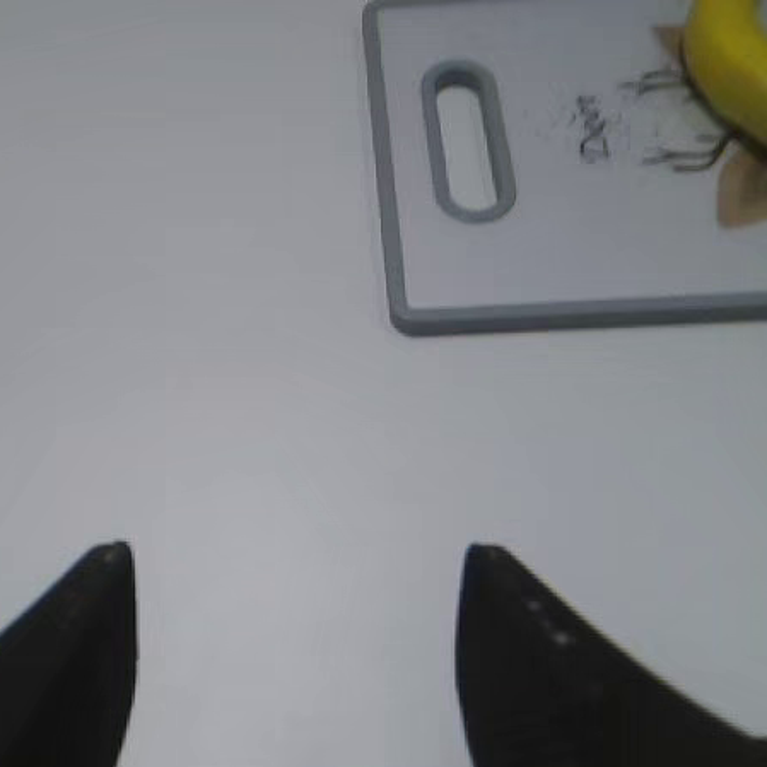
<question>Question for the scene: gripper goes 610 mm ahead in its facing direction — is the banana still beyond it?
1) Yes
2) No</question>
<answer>2) No</answer>
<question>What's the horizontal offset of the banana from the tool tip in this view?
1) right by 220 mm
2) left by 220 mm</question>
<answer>1) right by 220 mm</answer>
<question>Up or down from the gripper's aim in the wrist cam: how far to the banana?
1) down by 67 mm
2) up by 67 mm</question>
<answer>2) up by 67 mm</answer>
